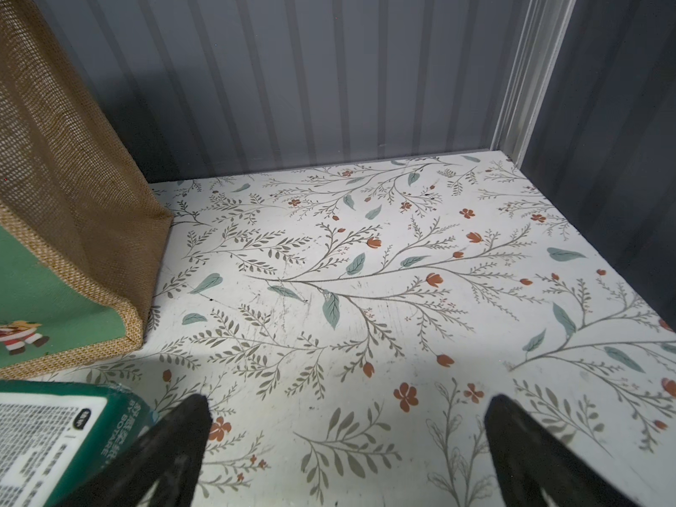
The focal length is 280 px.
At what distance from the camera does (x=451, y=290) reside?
256 mm

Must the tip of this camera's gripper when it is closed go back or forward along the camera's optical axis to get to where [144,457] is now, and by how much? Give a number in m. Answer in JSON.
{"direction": "back", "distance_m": 0.025}

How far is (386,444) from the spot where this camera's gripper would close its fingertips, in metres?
0.109

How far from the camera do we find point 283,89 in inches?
15.23

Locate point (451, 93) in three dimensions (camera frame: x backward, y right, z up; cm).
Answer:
(-39.1, 16.0, 21.1)

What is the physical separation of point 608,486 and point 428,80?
42.5 centimetres

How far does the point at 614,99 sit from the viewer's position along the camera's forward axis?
293 mm

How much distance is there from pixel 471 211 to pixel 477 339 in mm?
166

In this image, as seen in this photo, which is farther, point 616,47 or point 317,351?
point 616,47

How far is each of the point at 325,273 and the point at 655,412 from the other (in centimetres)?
25.5

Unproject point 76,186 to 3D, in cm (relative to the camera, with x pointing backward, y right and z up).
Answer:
(-22.7, -20.1, 4.8)

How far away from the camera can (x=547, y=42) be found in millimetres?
349

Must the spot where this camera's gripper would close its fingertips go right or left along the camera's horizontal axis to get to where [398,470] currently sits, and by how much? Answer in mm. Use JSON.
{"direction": "right", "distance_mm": 32}

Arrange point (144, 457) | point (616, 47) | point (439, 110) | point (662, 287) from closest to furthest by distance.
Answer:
1. point (144, 457)
2. point (662, 287)
3. point (616, 47)
4. point (439, 110)

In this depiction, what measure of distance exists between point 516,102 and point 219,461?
1.690 feet

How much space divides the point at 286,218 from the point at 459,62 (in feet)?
0.983

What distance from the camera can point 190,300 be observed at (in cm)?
27.7

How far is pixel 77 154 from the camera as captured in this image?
0.239 meters

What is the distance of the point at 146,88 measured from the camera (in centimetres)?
38.7

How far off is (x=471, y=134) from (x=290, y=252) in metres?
0.334

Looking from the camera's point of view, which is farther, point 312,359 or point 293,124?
point 293,124

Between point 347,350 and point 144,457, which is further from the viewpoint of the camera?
point 347,350

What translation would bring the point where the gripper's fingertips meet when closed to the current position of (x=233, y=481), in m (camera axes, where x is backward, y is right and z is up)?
(-0.079, -0.067, -0.078)

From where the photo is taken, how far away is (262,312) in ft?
0.853

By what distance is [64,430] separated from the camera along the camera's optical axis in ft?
0.489

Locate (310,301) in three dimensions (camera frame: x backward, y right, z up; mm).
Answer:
(-263, -25, -40)

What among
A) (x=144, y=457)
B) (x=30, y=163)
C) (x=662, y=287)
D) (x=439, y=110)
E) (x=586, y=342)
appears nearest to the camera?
(x=144, y=457)
